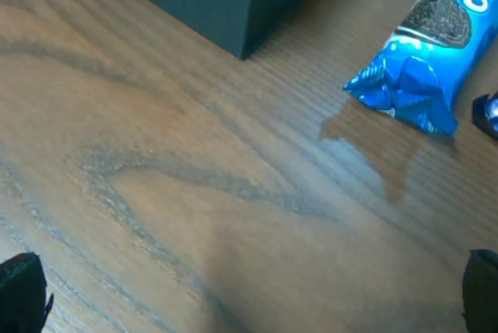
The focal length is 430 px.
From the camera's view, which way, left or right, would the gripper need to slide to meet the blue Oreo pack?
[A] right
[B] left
[A] right
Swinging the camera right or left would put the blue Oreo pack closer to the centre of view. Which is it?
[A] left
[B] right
[B] right
